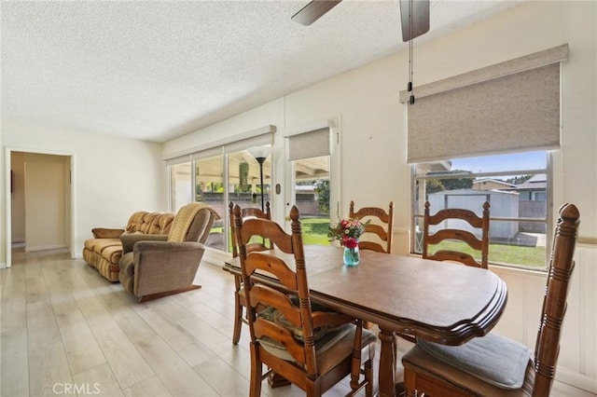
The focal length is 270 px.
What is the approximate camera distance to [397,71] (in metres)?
2.49

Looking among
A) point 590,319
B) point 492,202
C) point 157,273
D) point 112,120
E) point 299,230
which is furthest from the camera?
point 112,120

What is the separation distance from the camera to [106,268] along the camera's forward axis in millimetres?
3658

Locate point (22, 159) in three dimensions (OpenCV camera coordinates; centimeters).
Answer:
(-657, -92, 642)

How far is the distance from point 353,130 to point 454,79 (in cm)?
100

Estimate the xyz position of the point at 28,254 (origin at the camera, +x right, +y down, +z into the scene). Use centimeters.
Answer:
(-547, 114, 546)

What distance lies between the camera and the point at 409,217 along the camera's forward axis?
8.01 feet

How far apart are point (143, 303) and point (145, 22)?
107 inches

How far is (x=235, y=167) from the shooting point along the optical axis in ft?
15.0

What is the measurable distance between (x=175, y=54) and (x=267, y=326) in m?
2.46

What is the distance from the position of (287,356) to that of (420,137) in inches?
78.9

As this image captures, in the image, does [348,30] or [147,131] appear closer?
[348,30]

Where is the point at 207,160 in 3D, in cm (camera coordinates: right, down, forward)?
(-173, -72, 513)

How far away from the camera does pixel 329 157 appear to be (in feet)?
10.2

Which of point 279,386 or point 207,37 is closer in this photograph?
point 279,386

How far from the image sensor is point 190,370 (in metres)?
1.83

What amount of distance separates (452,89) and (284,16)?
1.42m

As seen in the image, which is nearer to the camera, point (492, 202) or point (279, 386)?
point (279, 386)

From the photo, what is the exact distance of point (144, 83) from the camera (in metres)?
3.06

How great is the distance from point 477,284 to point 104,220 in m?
6.39

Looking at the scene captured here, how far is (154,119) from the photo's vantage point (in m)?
4.45

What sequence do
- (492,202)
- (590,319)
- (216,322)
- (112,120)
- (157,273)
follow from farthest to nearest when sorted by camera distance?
(112,120), (157,273), (216,322), (492,202), (590,319)

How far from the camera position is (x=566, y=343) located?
1735mm
